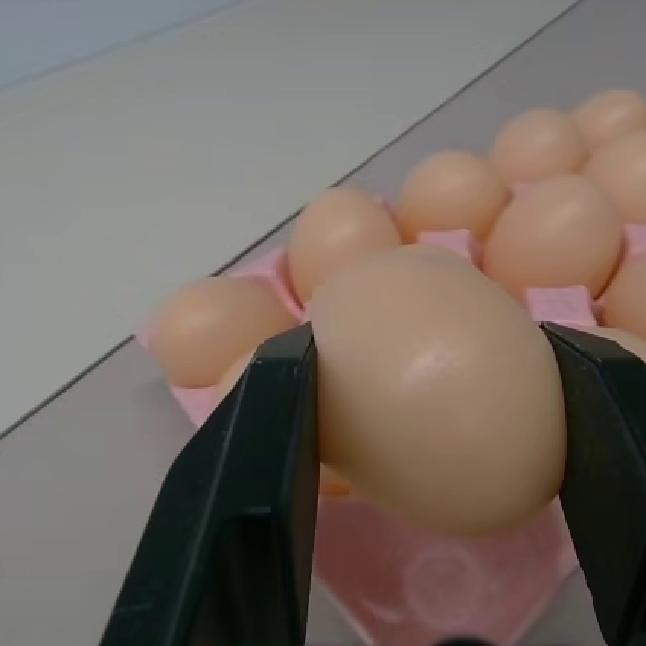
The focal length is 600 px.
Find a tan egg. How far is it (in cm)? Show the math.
Position in the image: (558, 236)
Edges: (489, 237), (621, 235)
Size in the image = √((621 − 489)² + (237 − 235)²) = 132 px
Real size ≈ 3.9 cm
Distance = focal length × real size / size in the image = 600 × 3.9 / 132 = 17.7 cm
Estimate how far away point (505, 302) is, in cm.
9.4
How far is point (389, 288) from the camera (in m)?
0.09
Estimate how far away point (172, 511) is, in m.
0.07
